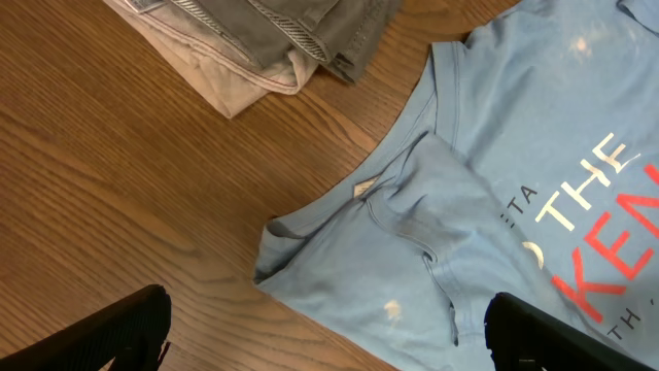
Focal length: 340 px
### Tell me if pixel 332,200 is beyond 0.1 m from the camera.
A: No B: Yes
B

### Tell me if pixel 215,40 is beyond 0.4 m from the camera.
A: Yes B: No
B

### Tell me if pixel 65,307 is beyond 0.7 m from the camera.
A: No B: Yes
A

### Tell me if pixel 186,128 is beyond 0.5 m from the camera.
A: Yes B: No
B

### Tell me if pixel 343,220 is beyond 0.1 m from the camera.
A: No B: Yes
B

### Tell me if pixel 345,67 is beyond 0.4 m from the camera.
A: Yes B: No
B

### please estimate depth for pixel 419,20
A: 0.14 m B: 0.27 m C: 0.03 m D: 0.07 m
B

